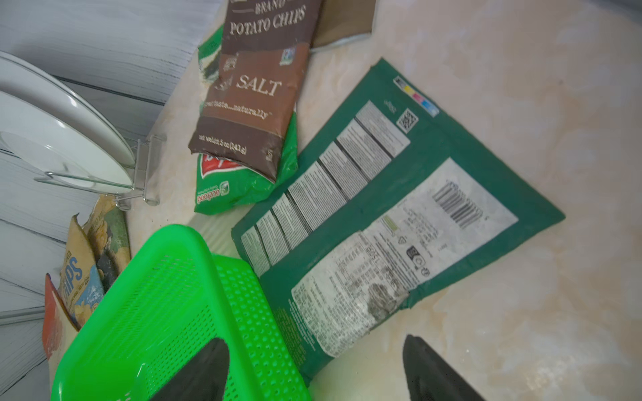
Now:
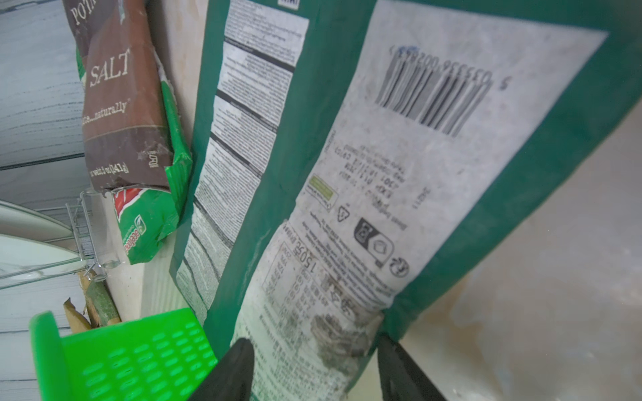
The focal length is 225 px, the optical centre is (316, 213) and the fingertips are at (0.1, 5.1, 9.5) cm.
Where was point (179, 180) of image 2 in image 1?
[283, 176]
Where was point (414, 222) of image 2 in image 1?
[437, 255]
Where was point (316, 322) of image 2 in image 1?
[373, 286]
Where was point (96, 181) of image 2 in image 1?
[203, 143]
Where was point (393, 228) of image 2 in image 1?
[426, 255]
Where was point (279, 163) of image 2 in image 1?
[365, 199]
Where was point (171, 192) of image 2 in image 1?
[274, 181]
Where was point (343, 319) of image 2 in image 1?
[389, 288]
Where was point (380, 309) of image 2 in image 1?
[408, 290]
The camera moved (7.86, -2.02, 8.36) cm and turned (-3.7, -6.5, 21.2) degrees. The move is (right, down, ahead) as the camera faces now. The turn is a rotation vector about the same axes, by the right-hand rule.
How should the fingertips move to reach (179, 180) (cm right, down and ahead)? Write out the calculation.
Match in image 1: (283, 176)
Lens distortion: small
With the camera's turn undone = (283, 176) rotated by (3.7, 6.5, -21.2) degrees = (294, 172)
Shift in x = 294 - 179 = 115 px
Pixels from centre = 294 - 316 = -22 px
Depth = (focal length × move right - pixels from centre × move ahead) / shift = (225 × 7.86 - (-22) × 8.36) / 115 = (1768.5 - (-183.92)) / 115 = 1952.42 / 115 = 17.0 cm
Right of the camera ≈ -10.3 cm
Down from the camera ≈ -2.3 cm
Offset = (right, down, depth) - fingertips = (-10.3, -2.3, 17.0) - (0.1, 5.1, 9.5) = (-10.4, -7.4, 7.5) cm
Between the fingers? no
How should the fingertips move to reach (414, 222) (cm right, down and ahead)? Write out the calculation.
Match in image 1: (437, 255)
Lens distortion: small
With the camera's turn undone = (437, 255) rotated by (3.7, 6.5, -21.2) degrees = (476, 188)
Shift in x = 476 - 414 = 62 px
Pixels from centre = 476 - 316 = 160 px
Depth = (focal length × move right - pixels from centre × move ahead) / shift = (225 × 7.86 - 160 × 8.36) / 62 = (1768.5 - 1337.6) / 62 = 430.9 / 62 = 6.9 cm
Right of the camera = (x - centre x) × depth / focal length = (414 - 316) × 6.9 / 225 = 3.0 cm
Down from the camera = (y - centre y) × depth / focal length = (222 - 213) × 6.9 / 225 = 0.3 cm
Offset = (right, down, depth) - fingertips = (3.0, 0.3, 6.9) - (0.1, 5.1, 9.5) = (2.9, -4.8, -2.6) cm
Between the fingers? no
